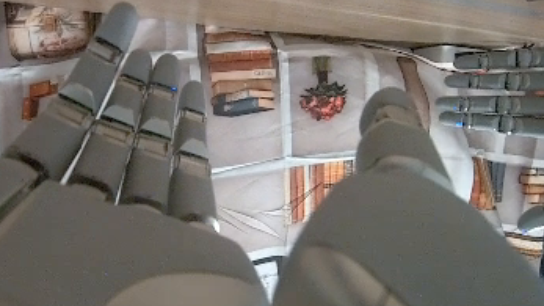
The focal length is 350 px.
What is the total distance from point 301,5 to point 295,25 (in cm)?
12.3

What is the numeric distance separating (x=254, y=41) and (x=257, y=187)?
0.252m

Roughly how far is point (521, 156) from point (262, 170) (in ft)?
2.158

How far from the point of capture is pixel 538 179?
38.83 inches

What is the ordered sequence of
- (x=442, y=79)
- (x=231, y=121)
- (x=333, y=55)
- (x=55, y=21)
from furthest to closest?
(x=442, y=79) → (x=333, y=55) → (x=231, y=121) → (x=55, y=21)

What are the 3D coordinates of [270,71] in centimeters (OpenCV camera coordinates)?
(-0.7, -14.2, 65.8)

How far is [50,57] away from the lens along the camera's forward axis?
48.3cm

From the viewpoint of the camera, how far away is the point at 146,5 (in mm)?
480

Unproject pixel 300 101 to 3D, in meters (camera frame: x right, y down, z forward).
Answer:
(0.048, -0.093, 0.693)

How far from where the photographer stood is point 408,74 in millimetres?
813

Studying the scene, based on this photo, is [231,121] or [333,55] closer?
[231,121]

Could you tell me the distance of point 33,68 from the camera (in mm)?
474

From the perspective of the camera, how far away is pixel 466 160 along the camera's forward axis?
875 millimetres

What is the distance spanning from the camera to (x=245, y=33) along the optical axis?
2.093 feet

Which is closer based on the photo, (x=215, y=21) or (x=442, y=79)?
(x=215, y=21)

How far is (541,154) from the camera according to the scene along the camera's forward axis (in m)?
0.995

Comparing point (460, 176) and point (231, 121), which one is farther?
point (460, 176)

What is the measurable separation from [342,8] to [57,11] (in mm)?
442

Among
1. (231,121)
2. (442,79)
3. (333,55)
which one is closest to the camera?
(231,121)

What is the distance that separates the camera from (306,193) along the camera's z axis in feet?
2.370

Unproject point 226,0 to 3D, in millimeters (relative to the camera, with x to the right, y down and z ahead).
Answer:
(-65, -199, 477)

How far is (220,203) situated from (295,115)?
0.692ft

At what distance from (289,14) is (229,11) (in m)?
0.097
